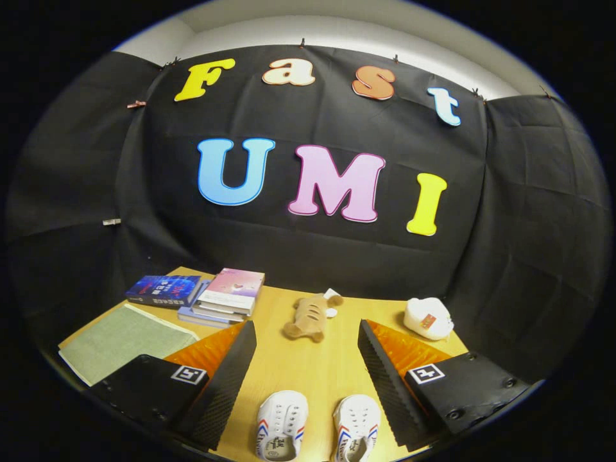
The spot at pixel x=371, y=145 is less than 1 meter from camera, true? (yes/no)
Yes
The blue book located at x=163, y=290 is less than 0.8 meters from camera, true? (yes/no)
Yes
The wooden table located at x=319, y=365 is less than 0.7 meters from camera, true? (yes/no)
Yes
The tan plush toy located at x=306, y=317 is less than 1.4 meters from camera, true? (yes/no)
Yes
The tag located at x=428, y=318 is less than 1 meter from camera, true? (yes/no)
Yes
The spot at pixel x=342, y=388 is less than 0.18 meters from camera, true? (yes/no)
No
